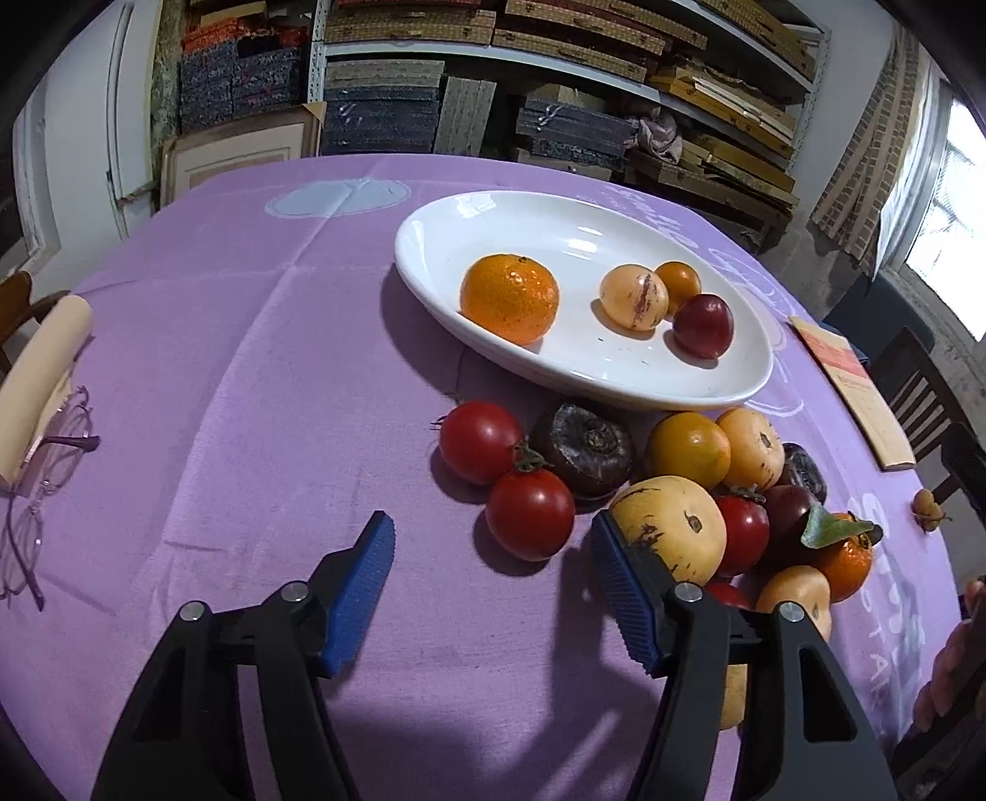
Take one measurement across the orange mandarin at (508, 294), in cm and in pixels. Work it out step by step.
True size ~ 4.6 cm
Endpoints: (466, 273), (555, 318)
Size in pixels = sqrt((555 - 466)**2 + (318 - 273)**2) = 100 px
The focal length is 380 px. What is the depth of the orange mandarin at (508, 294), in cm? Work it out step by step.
Distance from the camera = focal length * true size / size in pixels = 380 * 4.6 / 100 = 17.5 cm
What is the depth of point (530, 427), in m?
0.169
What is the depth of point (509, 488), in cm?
11.8
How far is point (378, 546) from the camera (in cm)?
10.0
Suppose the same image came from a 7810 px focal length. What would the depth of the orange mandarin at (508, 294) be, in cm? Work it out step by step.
Distance from the camera = focal length * true size / size in pixels = 7810 * 4.6 / 100 = 359.3 cm
